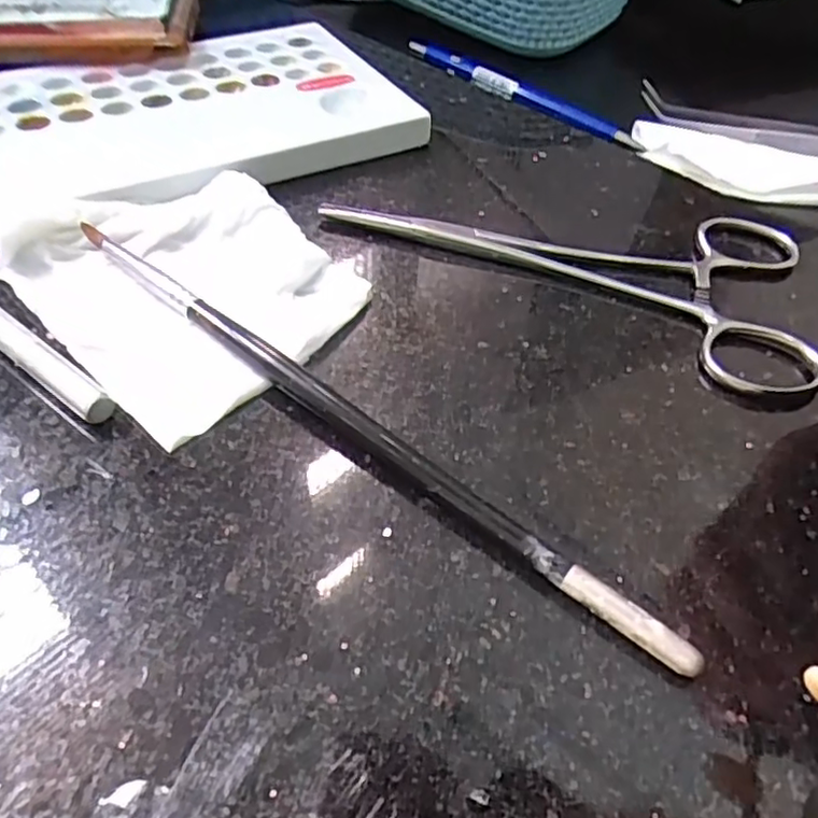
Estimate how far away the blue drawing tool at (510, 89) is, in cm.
32.8
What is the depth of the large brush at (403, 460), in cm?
16.5
